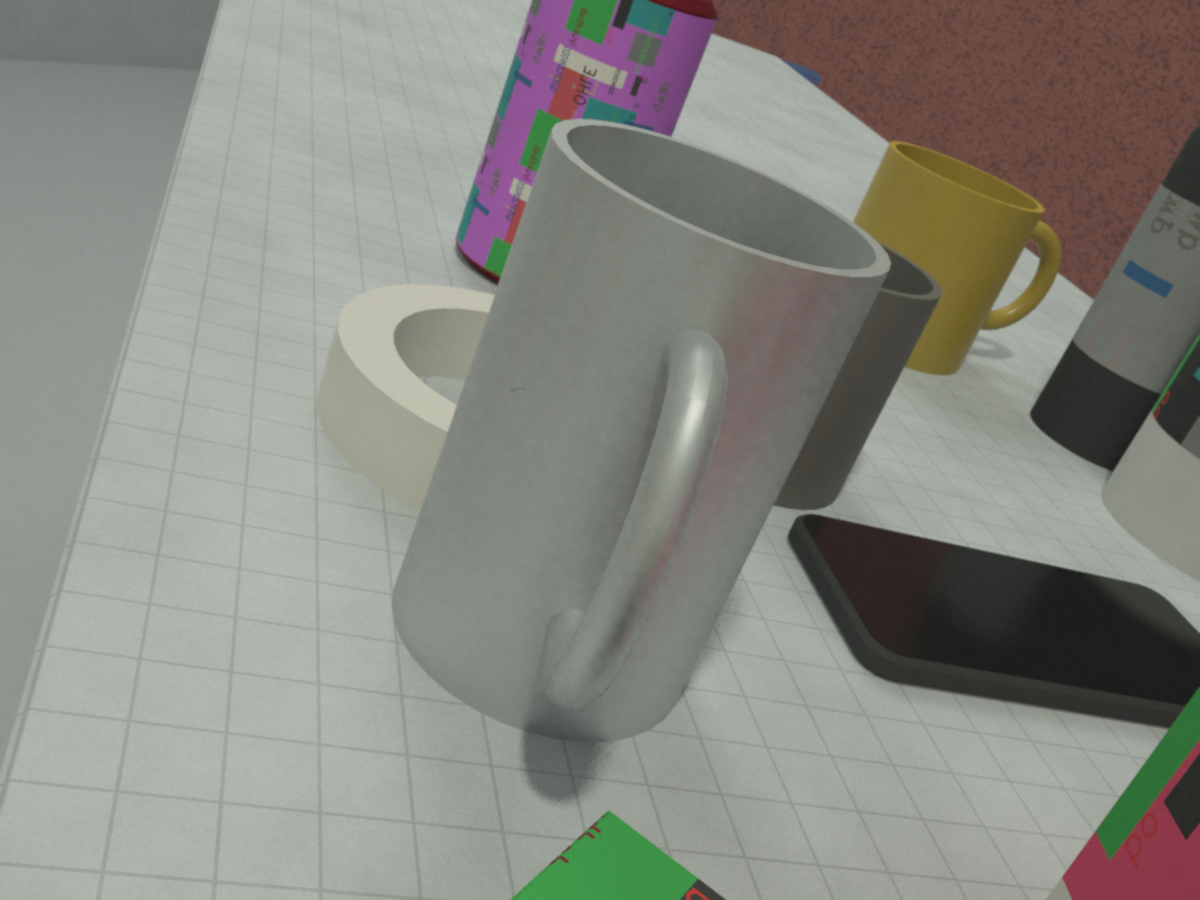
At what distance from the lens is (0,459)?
159.8cm

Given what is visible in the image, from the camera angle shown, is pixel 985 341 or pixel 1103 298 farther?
pixel 985 341

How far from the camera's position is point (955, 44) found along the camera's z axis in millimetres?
2987

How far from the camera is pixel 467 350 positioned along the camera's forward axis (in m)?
0.390

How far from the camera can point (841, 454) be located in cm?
39.4

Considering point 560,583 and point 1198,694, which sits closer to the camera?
point 1198,694

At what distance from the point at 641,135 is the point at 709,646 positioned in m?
0.126

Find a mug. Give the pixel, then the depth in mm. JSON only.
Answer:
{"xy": [594, 419], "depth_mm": 228}

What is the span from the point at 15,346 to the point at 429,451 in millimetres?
1747

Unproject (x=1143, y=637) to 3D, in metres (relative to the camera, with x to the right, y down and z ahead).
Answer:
(0.169, 0.058, 0.388)

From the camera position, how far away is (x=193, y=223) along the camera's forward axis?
1.398ft

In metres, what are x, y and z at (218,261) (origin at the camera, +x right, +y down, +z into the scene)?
(-0.125, -0.062, 0.406)

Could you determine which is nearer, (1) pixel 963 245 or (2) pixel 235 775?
(2) pixel 235 775

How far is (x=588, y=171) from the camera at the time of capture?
0.220m

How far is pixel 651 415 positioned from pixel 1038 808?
0.154m

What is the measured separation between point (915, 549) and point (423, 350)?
0.163 metres

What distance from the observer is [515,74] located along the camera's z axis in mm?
456

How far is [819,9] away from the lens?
10.296 feet
